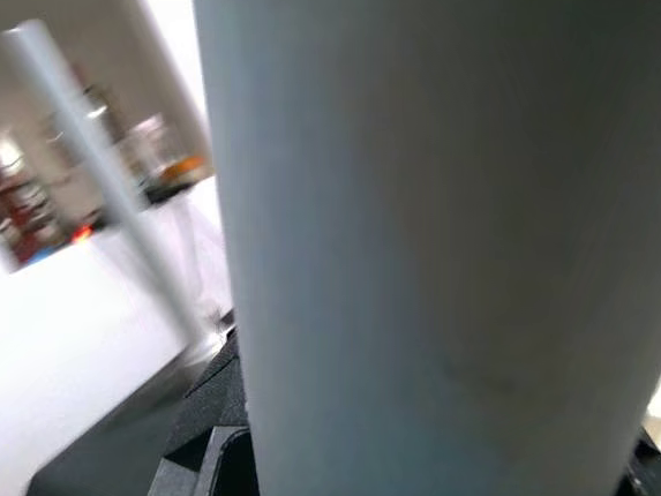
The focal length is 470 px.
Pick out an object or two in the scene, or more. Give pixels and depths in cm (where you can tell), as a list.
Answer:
- standing leg [99, 160]
- gripped leg [434, 254]: 4.5 cm

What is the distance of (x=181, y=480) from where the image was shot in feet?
0.21

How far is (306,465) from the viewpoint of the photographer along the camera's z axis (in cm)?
6.1

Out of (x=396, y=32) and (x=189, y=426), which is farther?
(x=189, y=426)

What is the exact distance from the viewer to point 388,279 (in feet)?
0.15

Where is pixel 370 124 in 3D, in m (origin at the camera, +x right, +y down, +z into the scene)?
(0.004, -0.011, 0.041)

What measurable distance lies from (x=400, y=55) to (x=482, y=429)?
4.2cm

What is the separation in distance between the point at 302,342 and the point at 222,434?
0.02 metres

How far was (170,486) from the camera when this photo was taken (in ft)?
0.20

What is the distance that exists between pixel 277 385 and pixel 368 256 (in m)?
0.02

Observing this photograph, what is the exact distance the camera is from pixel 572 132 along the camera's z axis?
3.9cm

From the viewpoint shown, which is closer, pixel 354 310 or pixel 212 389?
pixel 354 310

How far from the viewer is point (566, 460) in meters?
0.06

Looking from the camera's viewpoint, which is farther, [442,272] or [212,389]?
[212,389]

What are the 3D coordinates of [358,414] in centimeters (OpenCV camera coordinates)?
(0.3, 2.0, 5.5)

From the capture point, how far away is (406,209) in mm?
43

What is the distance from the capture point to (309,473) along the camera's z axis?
0.06 m
